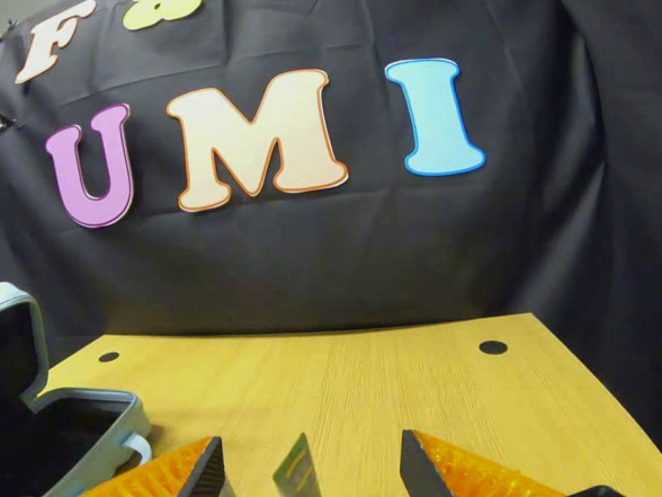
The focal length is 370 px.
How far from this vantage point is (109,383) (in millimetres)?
604

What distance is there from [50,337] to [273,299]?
0.757 meters

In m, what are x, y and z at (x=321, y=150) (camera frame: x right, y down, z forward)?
(-0.017, -0.229, 0.718)

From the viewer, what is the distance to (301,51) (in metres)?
0.690

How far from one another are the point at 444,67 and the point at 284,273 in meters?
0.629

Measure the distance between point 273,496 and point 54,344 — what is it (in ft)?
3.074

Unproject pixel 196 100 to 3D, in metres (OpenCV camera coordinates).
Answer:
(-0.289, -0.382, 0.705)

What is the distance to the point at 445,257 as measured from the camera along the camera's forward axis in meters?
0.733

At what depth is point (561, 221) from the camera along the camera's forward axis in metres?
0.714

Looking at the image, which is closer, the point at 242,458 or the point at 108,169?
the point at 242,458

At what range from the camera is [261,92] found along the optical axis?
0.706 meters

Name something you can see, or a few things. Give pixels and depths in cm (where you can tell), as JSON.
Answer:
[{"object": "pale blue suitcase", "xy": [6, 409]}, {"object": "white tube", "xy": [301, 487], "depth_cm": 23.2}, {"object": "wooden table", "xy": [375, 397], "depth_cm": 51.6}]

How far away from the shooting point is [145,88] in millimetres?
697

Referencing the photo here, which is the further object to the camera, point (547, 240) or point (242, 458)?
point (547, 240)

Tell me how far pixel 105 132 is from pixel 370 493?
0.943m

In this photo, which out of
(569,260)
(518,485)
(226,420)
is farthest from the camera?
(569,260)

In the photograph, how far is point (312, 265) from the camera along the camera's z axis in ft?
2.474

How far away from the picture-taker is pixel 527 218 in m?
0.711
